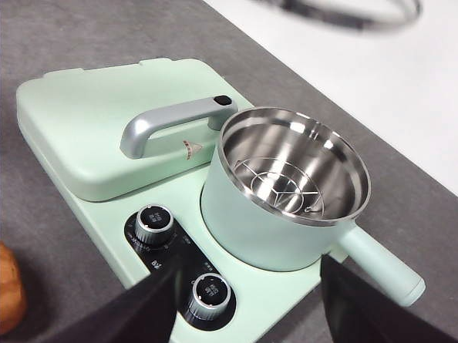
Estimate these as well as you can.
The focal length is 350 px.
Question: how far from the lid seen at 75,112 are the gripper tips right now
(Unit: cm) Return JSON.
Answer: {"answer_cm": 31.3}

